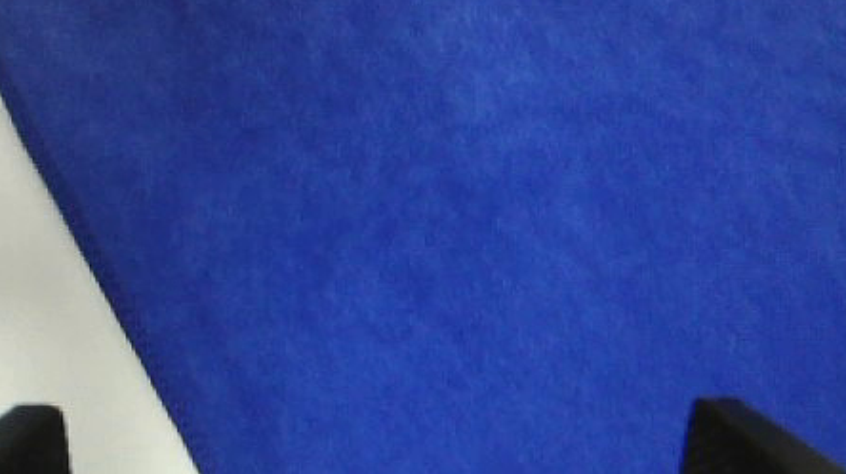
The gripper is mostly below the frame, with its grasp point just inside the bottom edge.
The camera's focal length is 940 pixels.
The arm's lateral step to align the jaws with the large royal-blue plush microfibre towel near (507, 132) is 1.9 inches to the right.
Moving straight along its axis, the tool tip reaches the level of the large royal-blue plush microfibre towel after 8.5 inches.
